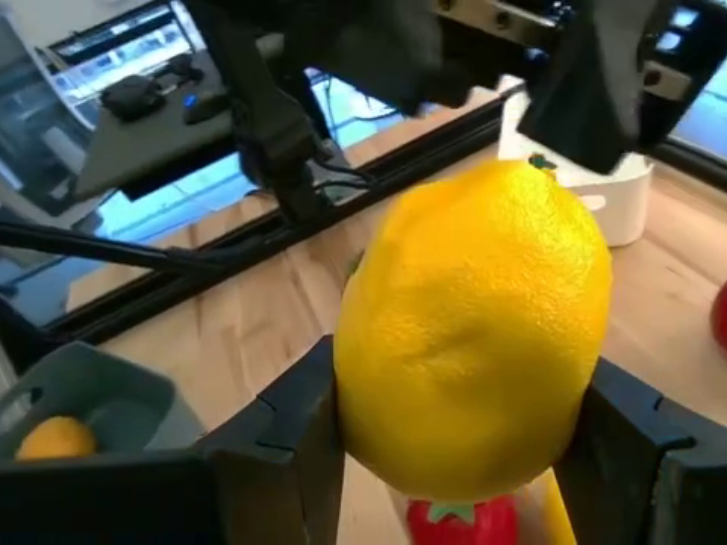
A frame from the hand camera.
If the image were displayed upside down on a monitor, which of the red fruit seen at column 453, row 524 or the yellow fruit seen at column 473, row 323 would a viewer see further down the screen?
=> The yellow fruit.
In a re-render with exponential distance fog, which would show stronger contrast, the red fruit seen at column 453, row 524 or the yellow fruit seen at column 473, row 323?
=> The yellow fruit.
